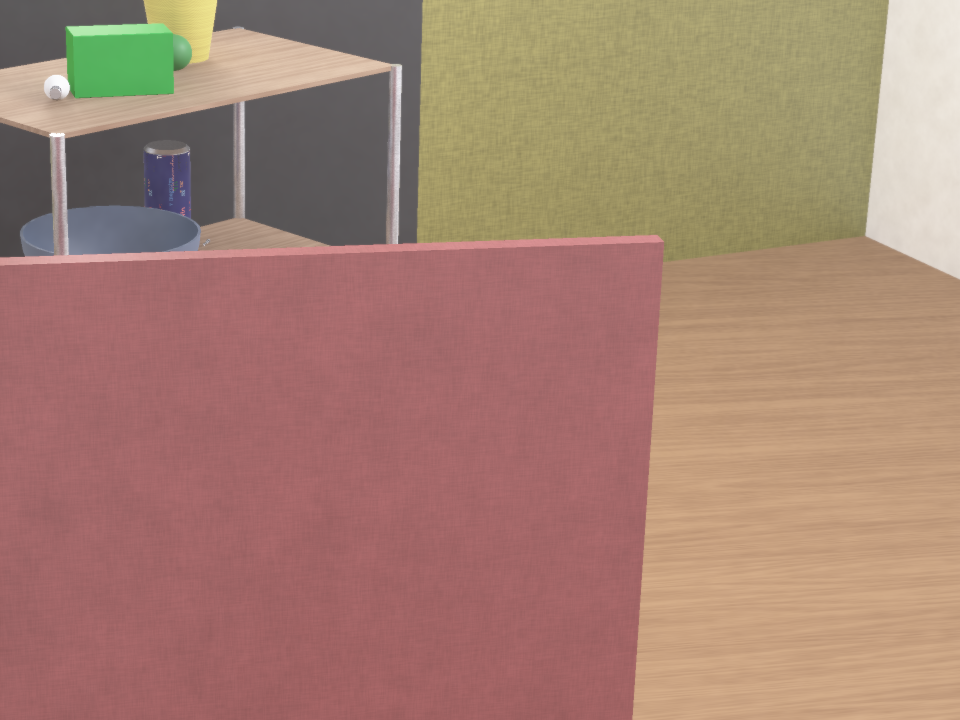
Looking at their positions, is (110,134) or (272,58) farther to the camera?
(110,134)

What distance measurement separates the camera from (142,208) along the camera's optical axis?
239.9cm

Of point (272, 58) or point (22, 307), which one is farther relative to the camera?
point (272, 58)

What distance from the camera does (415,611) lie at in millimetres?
1852

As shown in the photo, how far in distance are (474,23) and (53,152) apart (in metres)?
3.006

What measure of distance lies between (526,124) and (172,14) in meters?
2.839

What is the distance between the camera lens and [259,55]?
2.440 m

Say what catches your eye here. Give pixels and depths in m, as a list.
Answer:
- box [119,60]: 2.221 m

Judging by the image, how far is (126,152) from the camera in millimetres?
2715

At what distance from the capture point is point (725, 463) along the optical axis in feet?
13.959

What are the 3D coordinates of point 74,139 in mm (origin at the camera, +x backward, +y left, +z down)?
(-2694, 511, -278)

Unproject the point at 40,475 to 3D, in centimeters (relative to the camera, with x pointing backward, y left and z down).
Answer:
(-173.3, 35.6, 9.4)

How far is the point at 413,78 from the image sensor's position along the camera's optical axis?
9.066ft

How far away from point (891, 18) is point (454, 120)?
1262 millimetres

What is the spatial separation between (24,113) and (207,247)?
42.4 cm

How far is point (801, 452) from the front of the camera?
432.1cm

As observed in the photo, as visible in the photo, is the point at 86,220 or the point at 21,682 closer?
the point at 21,682

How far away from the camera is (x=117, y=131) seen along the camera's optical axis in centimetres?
270.3
